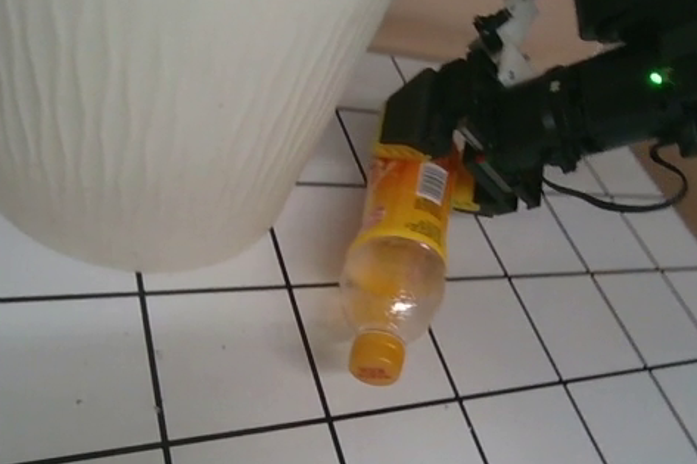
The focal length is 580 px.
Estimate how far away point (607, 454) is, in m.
0.421
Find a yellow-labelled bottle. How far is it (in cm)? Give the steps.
Pixel: (395, 264)
Endpoints: (345, 263), (443, 273)
Apparent size = sqrt((443 - 345)**2 + (273 - 263)**2) = 99 px
Real size ~ 6.0 cm
Depth = focal length * real size / apparent size = 580 * 6.0 / 99 = 35.2 cm
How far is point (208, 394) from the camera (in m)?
0.343
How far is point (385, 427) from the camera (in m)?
0.371
